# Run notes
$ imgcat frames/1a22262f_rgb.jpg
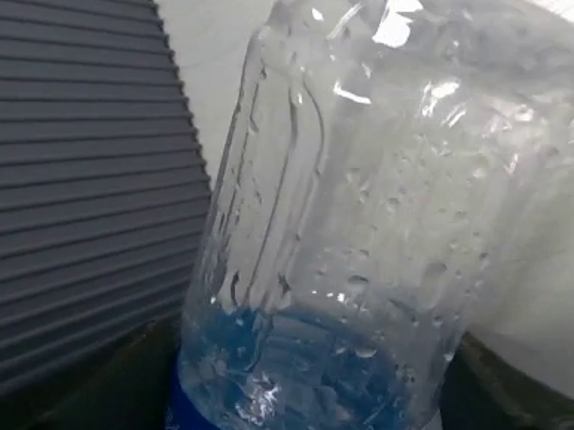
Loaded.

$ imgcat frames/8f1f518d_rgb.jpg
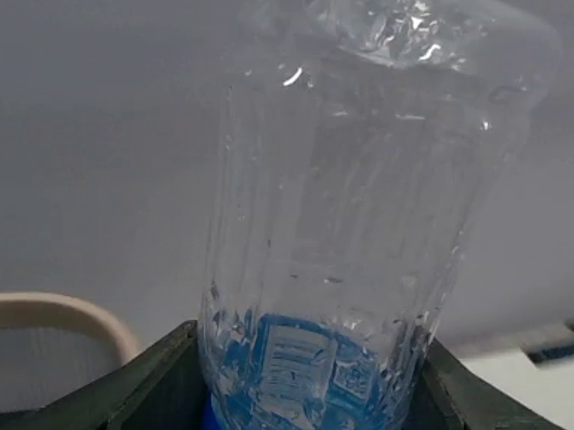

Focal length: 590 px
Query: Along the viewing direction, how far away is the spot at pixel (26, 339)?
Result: The distance between the lens and the spot at pixel (26, 339) is 39.3 centimetres.
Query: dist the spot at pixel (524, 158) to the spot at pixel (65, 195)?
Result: Measured point to point, the spot at pixel (524, 158) and the spot at pixel (65, 195) are 47.7 centimetres apart.
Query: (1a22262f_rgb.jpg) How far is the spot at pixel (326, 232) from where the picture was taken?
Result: The spot at pixel (326, 232) lies at roughly 13.5 centimetres from the camera.
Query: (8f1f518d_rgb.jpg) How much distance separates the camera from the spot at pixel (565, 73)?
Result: The z-distance from the camera to the spot at pixel (565, 73) is 60.2 centimetres.
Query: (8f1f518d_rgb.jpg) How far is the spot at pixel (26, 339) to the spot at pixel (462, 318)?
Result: Measured point to point, the spot at pixel (26, 339) and the spot at pixel (462, 318) are 56.9 centimetres apart.
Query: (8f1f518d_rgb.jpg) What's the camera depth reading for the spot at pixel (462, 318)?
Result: Seen from the camera, the spot at pixel (462, 318) lies at a depth of 78.0 centimetres.
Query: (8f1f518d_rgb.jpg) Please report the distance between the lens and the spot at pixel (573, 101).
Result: As far as I can tell, the spot at pixel (573, 101) is 62.5 centimetres from the camera.
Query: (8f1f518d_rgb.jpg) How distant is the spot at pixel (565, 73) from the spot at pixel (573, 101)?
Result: A string stretched from the spot at pixel (573, 101) to the spot at pixel (565, 73) would measure 3.9 centimetres.
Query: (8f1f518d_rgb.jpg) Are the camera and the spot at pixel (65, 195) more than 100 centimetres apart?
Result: No.
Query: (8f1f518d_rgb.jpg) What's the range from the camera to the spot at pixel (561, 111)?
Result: Looking through the camera, the spot at pixel (561, 111) is about 62.8 centimetres away.
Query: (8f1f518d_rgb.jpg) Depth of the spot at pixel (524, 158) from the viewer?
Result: The depth at the spot at pixel (524, 158) is 64.9 centimetres.
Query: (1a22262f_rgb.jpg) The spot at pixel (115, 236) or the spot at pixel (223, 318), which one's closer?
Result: Comparing the spot at pixel (223, 318) with the spot at pixel (115, 236), the nearer to the camera is the spot at pixel (223, 318).
